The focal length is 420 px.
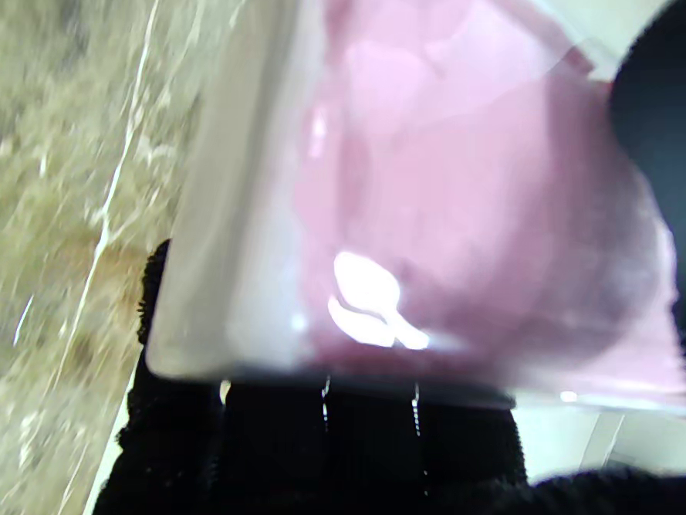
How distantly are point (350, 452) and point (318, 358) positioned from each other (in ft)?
0.05

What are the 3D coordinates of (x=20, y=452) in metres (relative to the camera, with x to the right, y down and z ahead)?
(-0.202, 0.123, 0.280)

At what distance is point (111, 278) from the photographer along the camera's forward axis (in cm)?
32.2

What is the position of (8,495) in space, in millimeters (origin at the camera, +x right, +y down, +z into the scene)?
(-213, 152, 284)

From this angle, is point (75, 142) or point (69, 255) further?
point (69, 255)

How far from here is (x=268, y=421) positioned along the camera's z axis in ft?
0.23

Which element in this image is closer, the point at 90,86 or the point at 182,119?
the point at 90,86

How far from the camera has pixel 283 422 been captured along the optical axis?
0.07m

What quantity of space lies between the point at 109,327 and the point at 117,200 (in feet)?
0.40

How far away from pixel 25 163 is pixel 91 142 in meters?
0.04

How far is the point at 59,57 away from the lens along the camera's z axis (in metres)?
0.19

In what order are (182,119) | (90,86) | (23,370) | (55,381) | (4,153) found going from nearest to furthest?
(4,153) < (90,86) < (23,370) < (55,381) < (182,119)

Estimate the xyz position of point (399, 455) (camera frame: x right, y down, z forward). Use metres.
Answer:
(0.009, 0.032, 0.068)

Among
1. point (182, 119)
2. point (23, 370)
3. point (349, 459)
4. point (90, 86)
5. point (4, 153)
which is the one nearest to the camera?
point (349, 459)

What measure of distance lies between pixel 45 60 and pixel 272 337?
181mm

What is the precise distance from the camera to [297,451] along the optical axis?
0.216 feet

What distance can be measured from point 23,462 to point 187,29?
0.30 metres

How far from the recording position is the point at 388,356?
0.07 m

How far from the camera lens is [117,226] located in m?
0.30

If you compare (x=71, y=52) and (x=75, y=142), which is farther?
(x=75, y=142)

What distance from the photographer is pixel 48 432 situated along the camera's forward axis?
309 millimetres

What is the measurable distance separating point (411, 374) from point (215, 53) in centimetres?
35.8

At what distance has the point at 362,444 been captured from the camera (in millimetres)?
69
